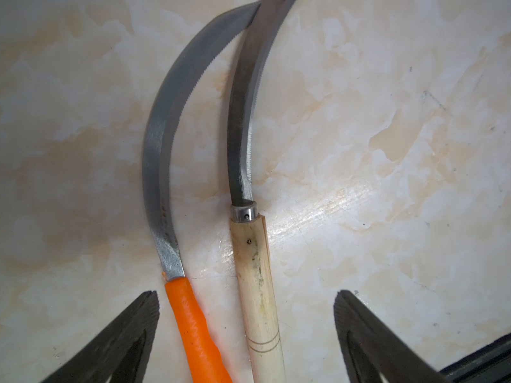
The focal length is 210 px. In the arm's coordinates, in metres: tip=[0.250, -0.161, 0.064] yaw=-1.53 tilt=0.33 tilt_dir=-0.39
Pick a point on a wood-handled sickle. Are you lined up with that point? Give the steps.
Wood-handled sickle: at (248, 232)
Going straight down, the gripper lands at: (235, 261)
Offset right in the picture ≈ 0.008 m
Offset up in the picture ≈ 0.019 m
Picture right, in the arm's axes = (cos(yaw), sin(yaw)) = (cos(-1.53), sin(-1.53)) = (0.041, -0.999)
Picture up, in the arm's axes = (-sin(yaw), cos(yaw)) = (0.999, 0.041)
Move = offset right · picture right + offset up · picture up = 0.008 · (0.041, -0.999) + 0.019 · (0.999, 0.041) = (0.019, -0.007) m
Target = tip + move = (0.250, -0.161) + (0.019, -0.007) = (0.269, -0.168) m
Length of the move = √(0.019² + (-0.007)²) = 0.02025 m
Lined up (within 0.02 m)? 0.02025 ≥ 0.02, so no
